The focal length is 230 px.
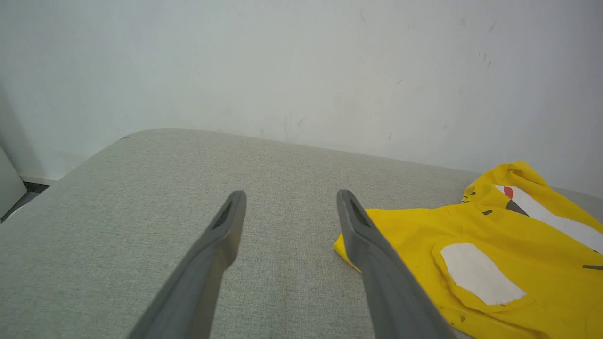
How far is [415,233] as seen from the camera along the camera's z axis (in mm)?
236

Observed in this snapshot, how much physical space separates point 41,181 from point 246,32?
0.807 m

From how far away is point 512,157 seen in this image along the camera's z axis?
0.619m

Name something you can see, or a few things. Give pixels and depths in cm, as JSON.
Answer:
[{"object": "garment", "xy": [495, 254], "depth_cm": 22.4}]

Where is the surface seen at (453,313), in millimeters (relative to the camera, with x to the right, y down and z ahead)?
(125, 121, 180)

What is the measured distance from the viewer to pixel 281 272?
19.7 cm

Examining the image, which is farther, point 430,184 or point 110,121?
point 110,121

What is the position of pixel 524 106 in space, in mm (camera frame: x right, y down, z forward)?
(548, -140, 538)

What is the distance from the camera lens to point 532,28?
17.44 inches

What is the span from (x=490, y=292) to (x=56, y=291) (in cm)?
34.9

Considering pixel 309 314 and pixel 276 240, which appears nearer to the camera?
pixel 309 314

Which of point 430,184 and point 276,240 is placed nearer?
point 276,240

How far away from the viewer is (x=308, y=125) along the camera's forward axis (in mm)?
579

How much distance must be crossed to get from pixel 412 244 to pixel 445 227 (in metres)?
0.050

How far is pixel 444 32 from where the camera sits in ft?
1.499

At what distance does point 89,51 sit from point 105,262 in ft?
1.758

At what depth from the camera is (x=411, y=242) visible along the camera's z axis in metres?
0.232

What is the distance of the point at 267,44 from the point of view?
47.8 cm
